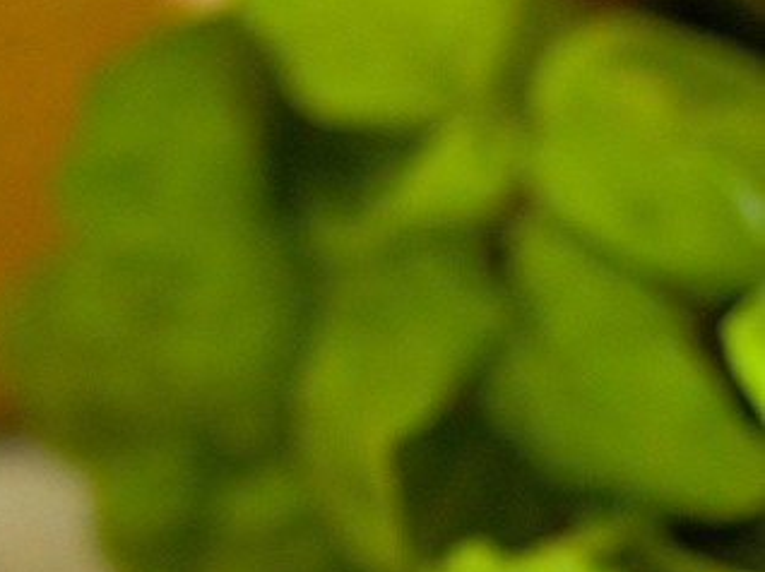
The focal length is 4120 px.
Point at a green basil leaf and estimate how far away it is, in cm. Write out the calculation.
Position in the image: (159, 260)
Endpoints: (131, 436), (205, 22)
Size in the image = sqrt((205 - 131)**2 + (436 - 22)**2) = 421 px
Actual size ~ 6.0 cm
Distance = focal length * actual size / size in the image = 4120 * 6.0 / 421 = 58.7 cm
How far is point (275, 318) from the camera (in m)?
0.574
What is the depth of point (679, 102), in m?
0.523
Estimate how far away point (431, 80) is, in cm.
54.7
